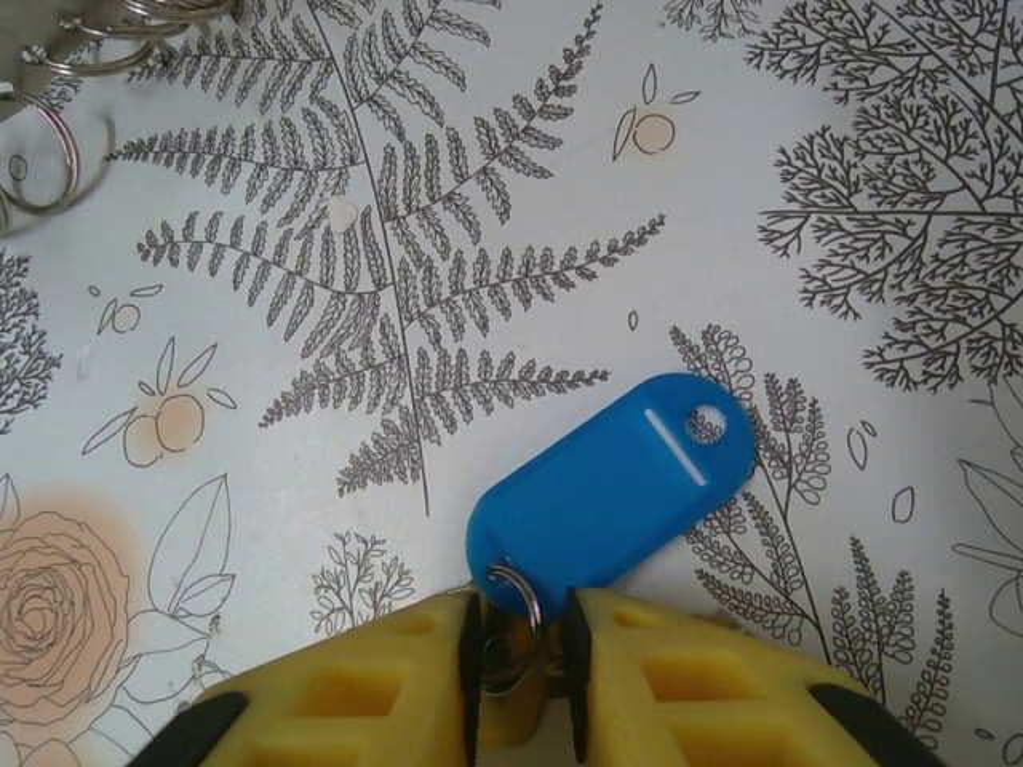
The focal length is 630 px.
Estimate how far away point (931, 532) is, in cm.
9.1
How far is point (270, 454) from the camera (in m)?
0.110
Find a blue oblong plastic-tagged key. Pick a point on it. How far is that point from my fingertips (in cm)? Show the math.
Where the fingertips would meet: pixel (524, 620), depth: about 9.3 cm
Blue oblong plastic-tagged key: pixel (627, 483), depth: about 9.6 cm
Ahead = object depth - fingertip depth = 9.6 - 9.3 = 0.3 cm
Right of the fingertips: about 1.6 cm
Down from the fingertips: about -2.0 cm
Total distance = sqrt(ahead^2 + right^2 + down^2) = sqrt(0.3^2 + 1.6^2 + (-2.0)^2) = 2.6 cm
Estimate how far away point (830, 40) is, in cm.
10.6
